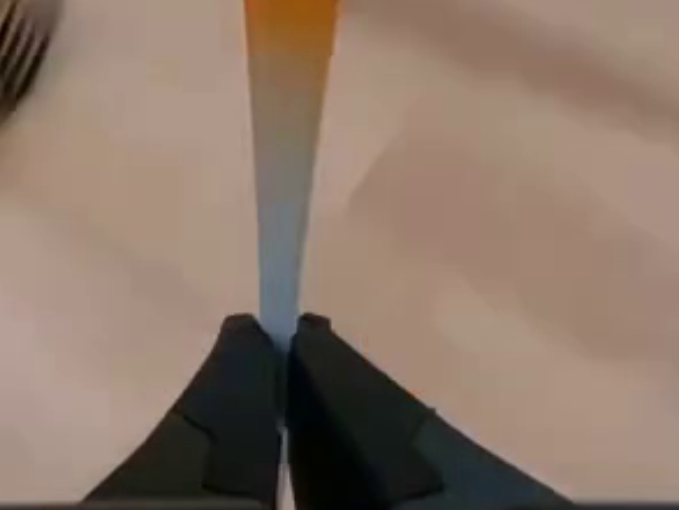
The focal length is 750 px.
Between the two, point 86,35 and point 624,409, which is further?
point 86,35

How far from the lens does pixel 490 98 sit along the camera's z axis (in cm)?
26.1

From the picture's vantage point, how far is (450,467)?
67 millimetres

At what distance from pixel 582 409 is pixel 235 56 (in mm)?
163

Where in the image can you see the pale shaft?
(281, 270)

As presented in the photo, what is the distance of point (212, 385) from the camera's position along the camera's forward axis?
81 millimetres

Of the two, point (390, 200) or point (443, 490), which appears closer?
point (443, 490)

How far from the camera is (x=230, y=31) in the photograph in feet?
0.906

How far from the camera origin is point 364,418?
0.077 meters

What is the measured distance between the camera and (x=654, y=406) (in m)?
0.225

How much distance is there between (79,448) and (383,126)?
5.67 inches

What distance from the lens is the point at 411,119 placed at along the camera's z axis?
0.260 m

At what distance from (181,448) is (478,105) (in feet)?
0.700

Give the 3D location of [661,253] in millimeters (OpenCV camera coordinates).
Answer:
(94, -1, 240)

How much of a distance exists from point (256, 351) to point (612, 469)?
15.8 centimetres

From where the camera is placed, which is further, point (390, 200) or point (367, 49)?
point (367, 49)

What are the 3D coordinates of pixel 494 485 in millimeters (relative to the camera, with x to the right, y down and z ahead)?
(12, 19, 65)

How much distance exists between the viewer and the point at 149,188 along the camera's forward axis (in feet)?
0.835
